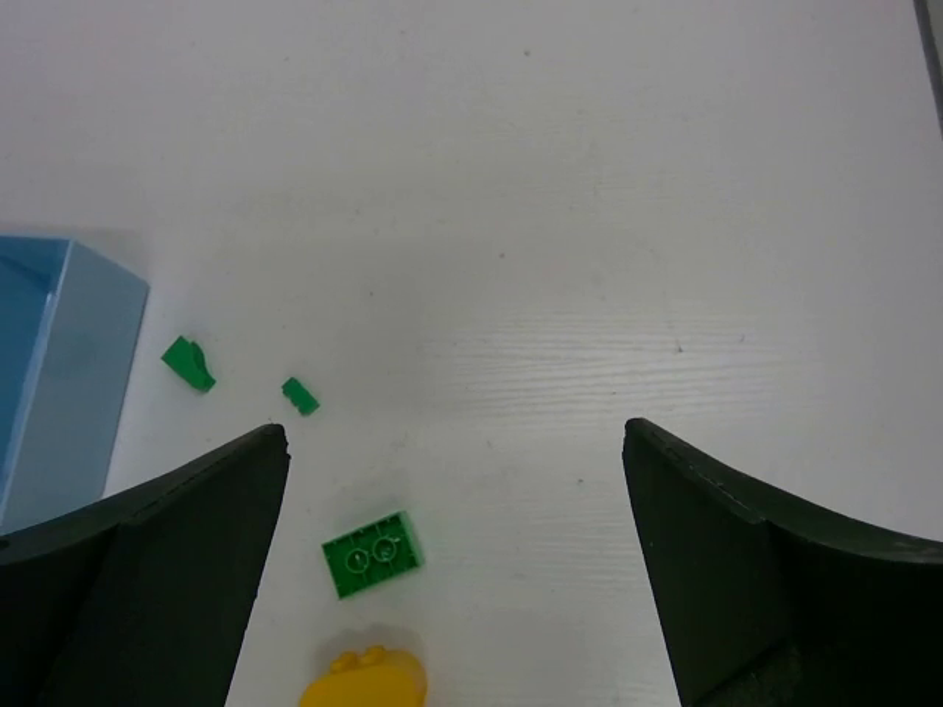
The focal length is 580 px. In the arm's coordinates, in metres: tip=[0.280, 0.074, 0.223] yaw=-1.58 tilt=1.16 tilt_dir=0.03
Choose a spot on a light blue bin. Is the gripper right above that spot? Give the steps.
Light blue bin: pixel (69, 305)
Where the gripper would land: (497, 487)
Gap right in the image ≈ -0.230 m
Gap up in the image ≈ 0.095 m
Image right, in the arm's axes = (cos(yaw), sin(yaw)) = (cos(-1.58), sin(-1.58)) = (-0.009, -1.000)
Image up, in the arm's axes = (-sin(yaw), cos(yaw)) = (1.000, -0.009)
Move = gap right × image right + gap up × image up = -0.230 × (-0.009, -1.000) + 0.095 × (1.000, -0.009) = (0.097, 0.229) m
Goal = tip + move = (0.280, 0.074) + (0.097, 0.229) = (0.377, 0.303) m
Length of the move = √(0.097² + 0.229²) = 0.249 m
Lined up (within 0.02 m)? 0.249 ≥ 0.02, so no
